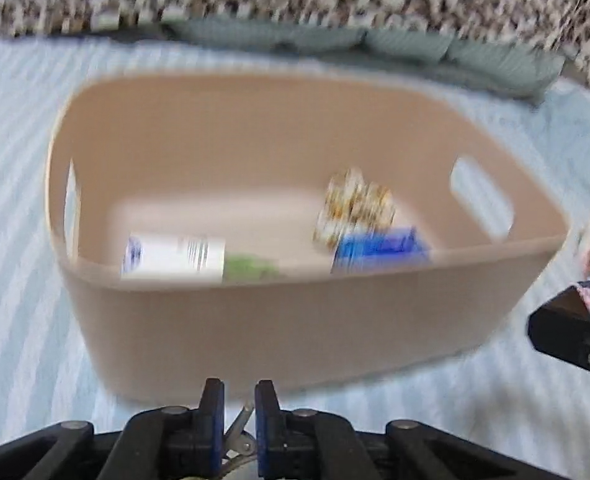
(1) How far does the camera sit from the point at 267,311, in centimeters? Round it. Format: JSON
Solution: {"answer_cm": 18}
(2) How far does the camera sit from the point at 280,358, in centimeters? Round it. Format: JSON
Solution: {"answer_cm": 21}
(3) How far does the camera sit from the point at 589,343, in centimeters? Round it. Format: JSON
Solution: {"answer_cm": 14}
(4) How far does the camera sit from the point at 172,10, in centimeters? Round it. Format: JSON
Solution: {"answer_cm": 57}
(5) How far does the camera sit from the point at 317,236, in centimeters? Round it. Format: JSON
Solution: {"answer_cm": 36}
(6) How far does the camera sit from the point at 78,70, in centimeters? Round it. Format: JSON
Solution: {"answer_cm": 51}
